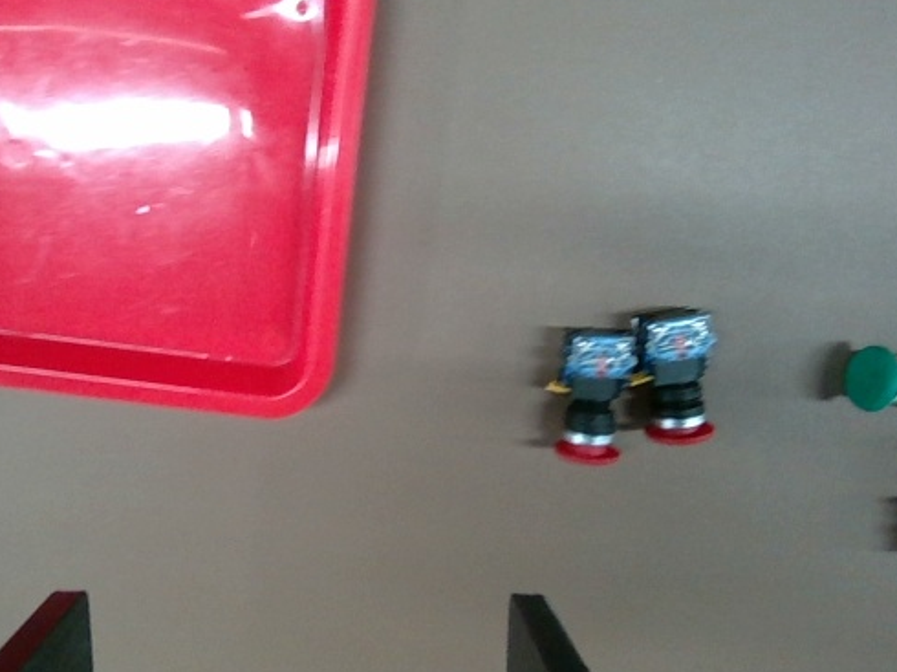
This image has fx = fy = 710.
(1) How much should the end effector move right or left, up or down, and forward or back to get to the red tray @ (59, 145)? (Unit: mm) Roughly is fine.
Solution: left 154 mm / up 169 mm / forward 257 mm
